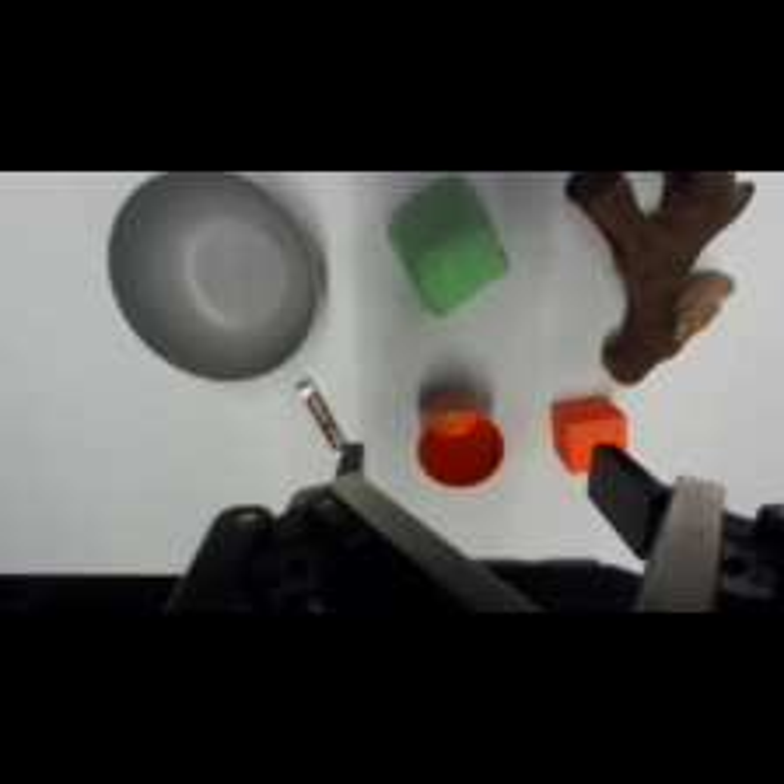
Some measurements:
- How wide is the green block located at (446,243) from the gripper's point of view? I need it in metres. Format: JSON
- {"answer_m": 0.080}
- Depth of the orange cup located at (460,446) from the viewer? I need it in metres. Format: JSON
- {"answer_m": 0.437}
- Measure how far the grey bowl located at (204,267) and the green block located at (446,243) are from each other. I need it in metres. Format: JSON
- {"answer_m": 0.226}
